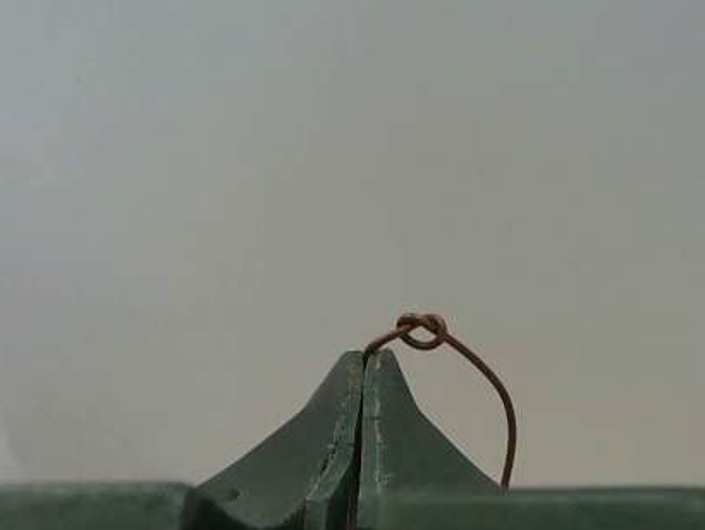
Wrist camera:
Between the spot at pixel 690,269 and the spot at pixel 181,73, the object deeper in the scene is the spot at pixel 181,73.
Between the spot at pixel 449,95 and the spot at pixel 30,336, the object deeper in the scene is the spot at pixel 30,336.
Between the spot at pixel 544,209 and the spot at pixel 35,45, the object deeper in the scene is the spot at pixel 35,45.
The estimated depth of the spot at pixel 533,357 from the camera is 54.5 centimetres.
